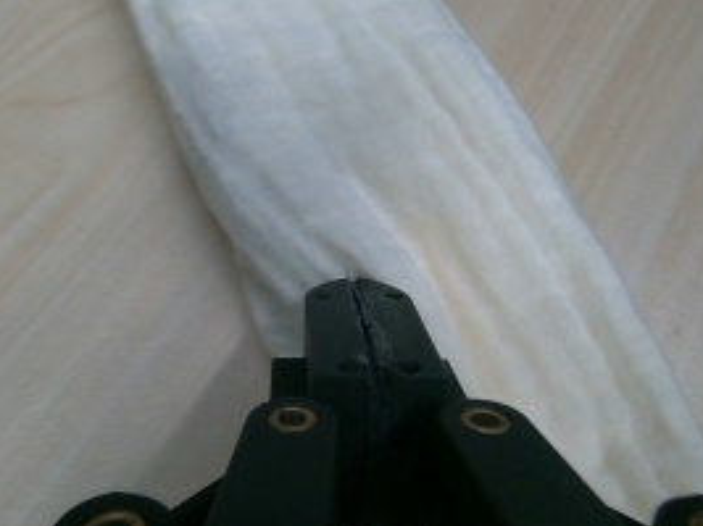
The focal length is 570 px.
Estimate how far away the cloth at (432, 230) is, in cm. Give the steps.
Real size ≈ 7.0 cm
Opposite edges: (259, 326), (554, 163)
Apparent size = √((554 - 259)² + (326 - 163)²) = 337 px
Depth = focal length × real size / apparent size = 570 × 7.0 / 337 = 11.8 cm
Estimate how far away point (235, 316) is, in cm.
11.9
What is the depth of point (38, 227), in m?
0.128
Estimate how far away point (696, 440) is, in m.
0.094
